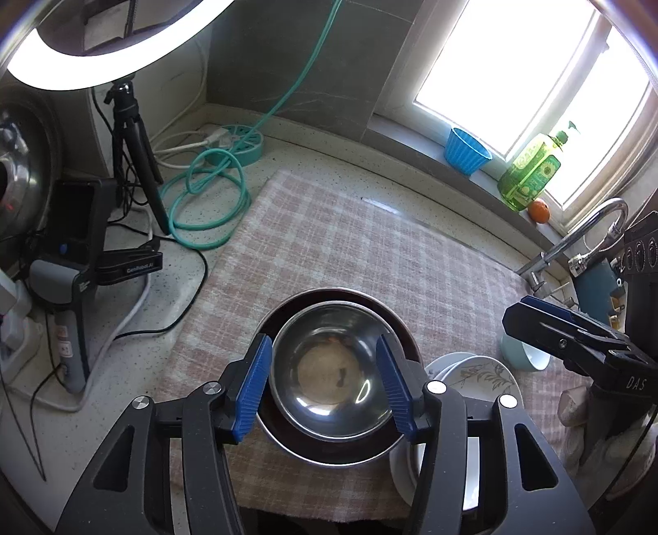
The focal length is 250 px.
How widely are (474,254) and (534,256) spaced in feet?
1.12

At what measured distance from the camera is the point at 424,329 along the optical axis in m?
0.30

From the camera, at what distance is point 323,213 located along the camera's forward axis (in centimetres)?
34.9

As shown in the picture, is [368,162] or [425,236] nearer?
[425,236]

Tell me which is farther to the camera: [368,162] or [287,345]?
[368,162]

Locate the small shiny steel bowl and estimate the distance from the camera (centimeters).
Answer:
[331, 371], 19.7 centimeters

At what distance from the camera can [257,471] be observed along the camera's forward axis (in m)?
0.18

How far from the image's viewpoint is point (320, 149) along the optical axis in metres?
0.48

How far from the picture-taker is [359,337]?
0.21m

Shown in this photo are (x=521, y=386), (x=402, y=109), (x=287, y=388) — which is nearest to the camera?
(x=287, y=388)

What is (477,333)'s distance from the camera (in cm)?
31.8

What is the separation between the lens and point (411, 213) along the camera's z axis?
0.47 m

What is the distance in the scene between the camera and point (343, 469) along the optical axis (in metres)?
0.20

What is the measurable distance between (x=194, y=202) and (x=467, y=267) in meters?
0.46

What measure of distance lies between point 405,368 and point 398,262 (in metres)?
0.27

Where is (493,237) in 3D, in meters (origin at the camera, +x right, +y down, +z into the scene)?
(0.428, -0.091, 0.532)

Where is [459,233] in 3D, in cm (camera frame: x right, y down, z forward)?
(29.2, -8.7, 48.6)

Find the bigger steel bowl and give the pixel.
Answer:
(405, 342)

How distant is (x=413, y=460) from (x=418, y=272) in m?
0.25
